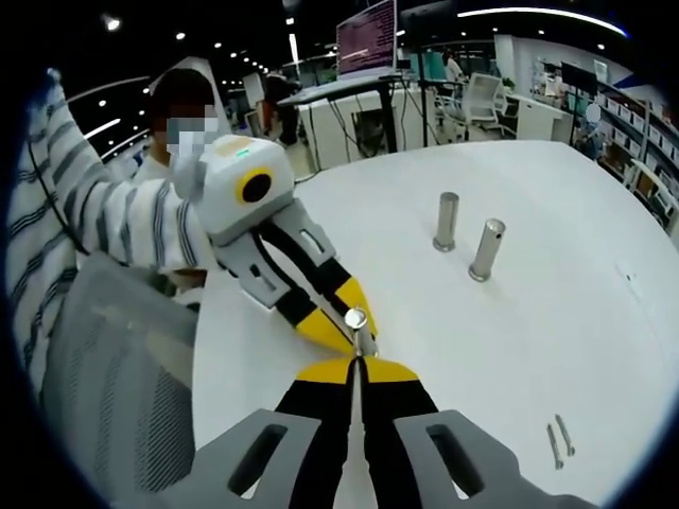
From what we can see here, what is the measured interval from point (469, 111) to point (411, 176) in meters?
2.049

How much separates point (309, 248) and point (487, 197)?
0.287 meters

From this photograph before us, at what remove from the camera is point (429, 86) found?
124.9 cm

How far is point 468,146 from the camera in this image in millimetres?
446

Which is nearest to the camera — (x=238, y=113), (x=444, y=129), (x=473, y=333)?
(x=473, y=333)

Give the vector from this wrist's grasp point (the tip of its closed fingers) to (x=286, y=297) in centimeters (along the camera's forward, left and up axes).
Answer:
(2.7, 4.9, 3.5)

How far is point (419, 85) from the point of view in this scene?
127.9 cm

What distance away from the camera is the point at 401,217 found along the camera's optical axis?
0.290m

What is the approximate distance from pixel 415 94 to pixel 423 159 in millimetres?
1618

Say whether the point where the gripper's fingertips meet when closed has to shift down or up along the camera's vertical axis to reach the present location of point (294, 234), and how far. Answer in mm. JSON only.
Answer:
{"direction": "up", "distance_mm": 81}

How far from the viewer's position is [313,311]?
15.2cm

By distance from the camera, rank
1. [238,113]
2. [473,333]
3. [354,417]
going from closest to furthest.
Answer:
1. [354,417]
2. [473,333]
3. [238,113]

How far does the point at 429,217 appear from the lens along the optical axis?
0.281 m

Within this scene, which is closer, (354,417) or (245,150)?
(245,150)

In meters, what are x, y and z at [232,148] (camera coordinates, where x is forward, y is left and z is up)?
(0.114, 0.073, 0.069)

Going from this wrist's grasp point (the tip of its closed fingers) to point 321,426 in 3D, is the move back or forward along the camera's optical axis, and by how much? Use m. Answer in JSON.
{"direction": "back", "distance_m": 0.072}

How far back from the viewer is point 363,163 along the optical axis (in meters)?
0.434

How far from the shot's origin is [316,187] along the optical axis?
39.3 centimetres

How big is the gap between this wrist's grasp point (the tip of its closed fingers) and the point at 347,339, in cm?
3.2

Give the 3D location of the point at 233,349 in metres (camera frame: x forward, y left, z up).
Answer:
(0.195, 0.119, -0.092)

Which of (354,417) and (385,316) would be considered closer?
(354,417)

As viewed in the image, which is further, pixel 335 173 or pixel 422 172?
pixel 335 173

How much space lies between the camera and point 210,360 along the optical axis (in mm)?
188

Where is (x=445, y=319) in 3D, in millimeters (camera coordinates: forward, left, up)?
(183, -84, -54)

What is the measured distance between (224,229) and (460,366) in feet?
0.665

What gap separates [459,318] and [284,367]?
0.162 metres

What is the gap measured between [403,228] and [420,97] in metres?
1.857
